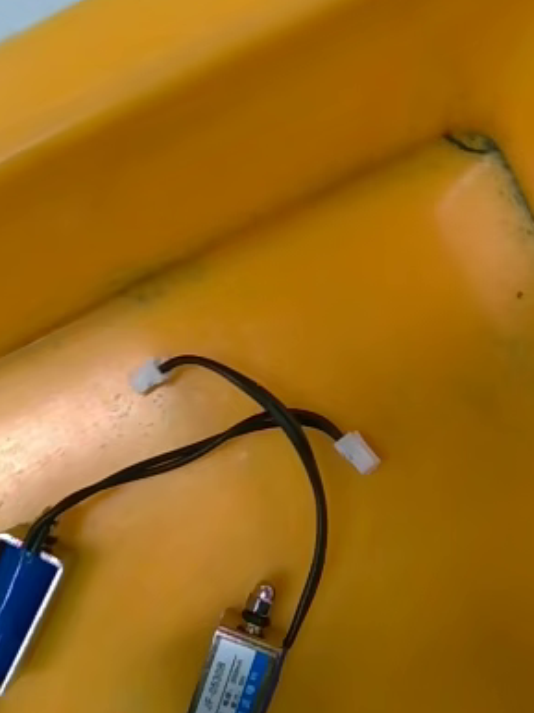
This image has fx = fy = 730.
- Is the distance from the camera to the surface at (222, 632) greater than the distance to the surface at (416, 213)? (yes/no)
= No
- Give the depth of the surface at (505, 80) relative to the camera. (in centimeters) Digits only.
= 14.3
- Give me the depth of the surface at (47, 608). (in centimeters) Digits only.
= 14.9
- Straight-line distance, the surface at (374, 364) to the yellow bin at pixel (486, 409) in centimeters? Digits only.
= 2.5
- Looking at this photo, what's the depth of the yellow bin at pixel (486, 409) in centimeters? Digits only.
= 15.4
- Given the surface at (370, 115) and the surface at (490, 309), return the one farther from the camera.
= surface at (490, 309)
- I need to know if the surface at (374, 364) is closer than 30 cm to the camera. (yes/no)
= Yes
